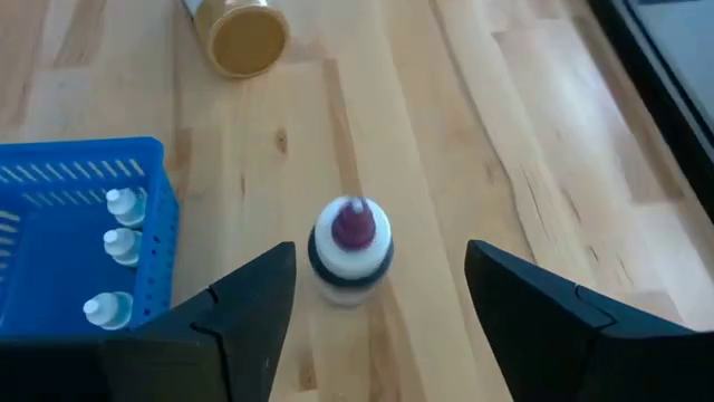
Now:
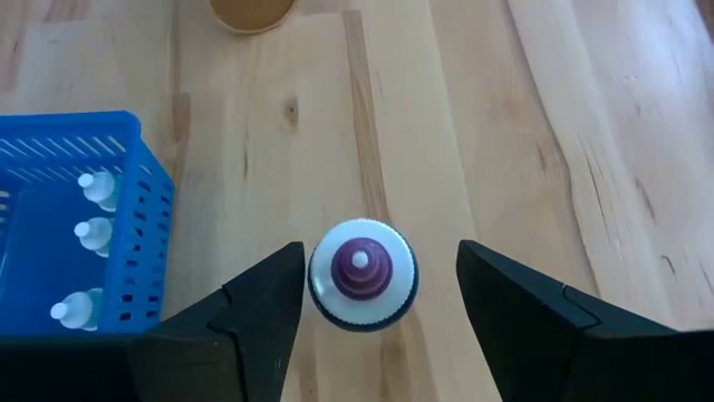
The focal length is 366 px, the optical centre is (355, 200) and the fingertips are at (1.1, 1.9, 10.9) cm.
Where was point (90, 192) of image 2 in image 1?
[115, 206]
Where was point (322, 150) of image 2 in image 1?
[310, 172]
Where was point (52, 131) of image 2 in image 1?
[74, 155]
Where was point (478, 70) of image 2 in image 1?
[434, 107]
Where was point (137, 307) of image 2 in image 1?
[154, 305]
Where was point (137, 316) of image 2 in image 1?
[154, 312]
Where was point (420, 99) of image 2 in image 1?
[389, 129]
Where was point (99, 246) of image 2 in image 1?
[122, 252]
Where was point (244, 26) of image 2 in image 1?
[238, 71]
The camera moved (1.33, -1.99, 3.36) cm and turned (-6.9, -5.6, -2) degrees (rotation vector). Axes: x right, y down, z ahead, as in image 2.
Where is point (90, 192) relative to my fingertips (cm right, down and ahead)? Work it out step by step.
Match in image 1: (115, 206)
Lens distortion: small
With the camera's turn undone = (115, 206) rotated by (6.9, 5.6, 2) degrees = (163, 155)
Disparity in x = 163 - 90 = 73 px
Pixels from centre = 163 - 355 = -192 px
Depth = (focal length * move right - pixels from centre * move ahead) / disparity = (366 * 1.33 - (-192) * 3.36) / 73 = (486.78 - (-645.12)) / 73 = 1131.9 / 73 = 15.5 cm
Right of the camera = (x - centre x) * depth / focal length = (90 - 355) * 15.5 / 366 = -11.2 cm
Down from the camera = (y - centre y) * depth / focal length = (192 - 200) * 15.5 / 366 = -0.3 cm
Offset = (right, down, depth) - fingertips = (-11.2, -0.3, 15.5) - (1.1, 1.9, 10.9) = (-12.3, -2.2, 4.6) cm
Between the fingers? no
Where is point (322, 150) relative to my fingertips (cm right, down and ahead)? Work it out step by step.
Match in image 1: (310, 172)
Lens distortion: small
With the camera's turn undone = (310, 172) rotated by (6.9, 5.6, 2) degrees = (347, 126)
Disparity in x = 347 - 322 = 25 px
Pixels from centre = 347 - 355 = -8 px
Depth = (focal length * move right - pixels from centre * move ahead) / disparity = (366 * 1.33 - (-8) * 3.36) / 25 = (486.78 - (-26.88)) / 25 = 513.66 / 25 = 20.5 cm
Right of the camera = (x - centre x) * depth / focal length = (322 - 355) * 20.5 / 366 = -1.8 cm
Down from the camera = (y - centre y) * depth / focal length = (150 - 200) * 20.5 / 366 = -2.8 cm
Offset = (right, down, depth) - fingertips = (-1.8, -2.8, 20.5) - (1.1, 1.9, 10.9) = (-2.9, -4.7, 9.6) cm
Between the fingers? no
